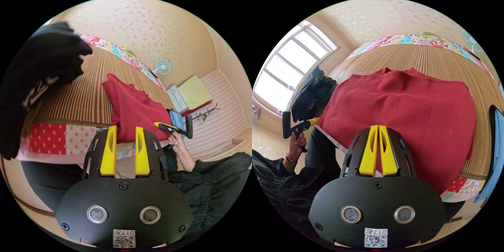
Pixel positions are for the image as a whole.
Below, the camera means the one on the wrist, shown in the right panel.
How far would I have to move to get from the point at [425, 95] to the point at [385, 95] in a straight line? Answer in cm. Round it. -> Around 16 centimetres.
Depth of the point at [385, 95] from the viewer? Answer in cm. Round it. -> Around 28 centimetres.
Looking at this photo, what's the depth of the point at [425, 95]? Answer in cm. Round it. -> Around 23 centimetres.
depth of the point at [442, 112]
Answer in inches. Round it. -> Around 7 inches.
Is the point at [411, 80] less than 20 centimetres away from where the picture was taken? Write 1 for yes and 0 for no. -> 0
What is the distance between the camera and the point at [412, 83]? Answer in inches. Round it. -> Around 11 inches.
